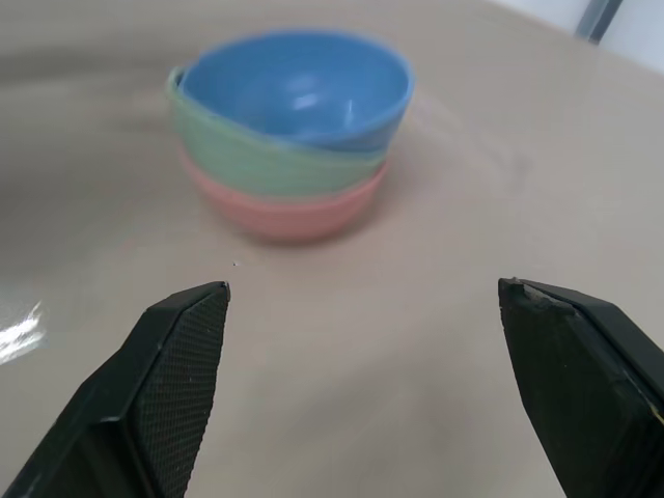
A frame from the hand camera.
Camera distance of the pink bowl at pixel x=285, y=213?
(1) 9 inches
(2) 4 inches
1

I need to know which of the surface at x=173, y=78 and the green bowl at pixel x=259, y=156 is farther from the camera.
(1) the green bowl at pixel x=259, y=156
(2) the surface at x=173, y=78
2

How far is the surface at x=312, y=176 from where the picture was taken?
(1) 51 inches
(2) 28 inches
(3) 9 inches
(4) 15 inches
3

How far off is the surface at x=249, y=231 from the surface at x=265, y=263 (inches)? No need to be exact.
1 inch

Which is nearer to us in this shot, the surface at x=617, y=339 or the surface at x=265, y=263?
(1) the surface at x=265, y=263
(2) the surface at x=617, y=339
2

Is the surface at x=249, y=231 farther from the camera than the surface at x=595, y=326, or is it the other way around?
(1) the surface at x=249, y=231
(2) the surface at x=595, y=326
1

